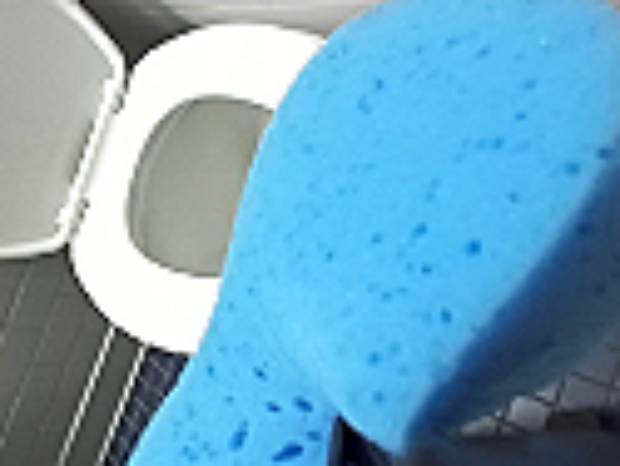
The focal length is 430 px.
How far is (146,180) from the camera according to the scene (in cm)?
57.9

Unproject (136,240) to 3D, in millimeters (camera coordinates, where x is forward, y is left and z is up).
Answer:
(555, 226, -10)

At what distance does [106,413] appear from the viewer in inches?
40.22

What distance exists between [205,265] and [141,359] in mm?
597

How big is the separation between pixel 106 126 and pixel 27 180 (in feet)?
0.40

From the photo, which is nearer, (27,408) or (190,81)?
(190,81)

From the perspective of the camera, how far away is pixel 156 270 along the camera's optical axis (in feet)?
1.75

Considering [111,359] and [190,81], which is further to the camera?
[111,359]

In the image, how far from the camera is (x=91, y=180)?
0.57 metres

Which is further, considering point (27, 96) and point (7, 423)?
point (7, 423)

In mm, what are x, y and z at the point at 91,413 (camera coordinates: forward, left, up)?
(994, 513, -426)

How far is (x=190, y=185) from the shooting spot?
61.4 cm

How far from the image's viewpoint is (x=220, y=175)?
62.6cm

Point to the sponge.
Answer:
(448, 225)

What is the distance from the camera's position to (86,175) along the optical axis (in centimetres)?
57.1

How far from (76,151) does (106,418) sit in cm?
74.1

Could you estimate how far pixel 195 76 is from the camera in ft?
1.75

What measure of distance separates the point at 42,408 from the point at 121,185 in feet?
2.15
